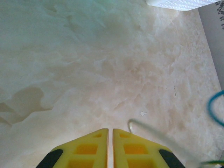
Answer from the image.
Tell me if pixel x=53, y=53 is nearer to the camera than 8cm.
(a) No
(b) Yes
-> (a) No
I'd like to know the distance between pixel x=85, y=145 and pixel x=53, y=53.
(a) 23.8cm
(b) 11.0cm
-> (b) 11.0cm
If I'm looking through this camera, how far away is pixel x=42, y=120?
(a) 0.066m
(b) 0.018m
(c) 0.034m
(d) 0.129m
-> (d) 0.129m
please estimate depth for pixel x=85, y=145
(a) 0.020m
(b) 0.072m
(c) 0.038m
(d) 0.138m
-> (b) 0.072m
